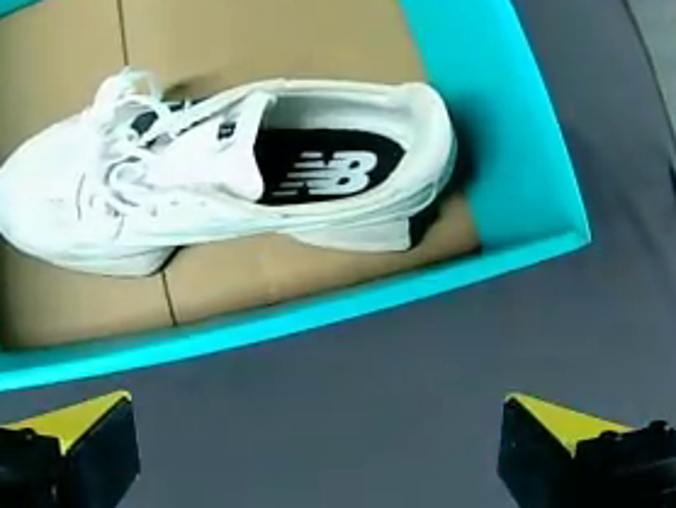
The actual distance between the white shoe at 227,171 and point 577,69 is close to 29.8 cm.
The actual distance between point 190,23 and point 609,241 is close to 35.4 cm.
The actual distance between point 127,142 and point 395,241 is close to 17.3 cm.
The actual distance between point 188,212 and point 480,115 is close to 16.9 cm.
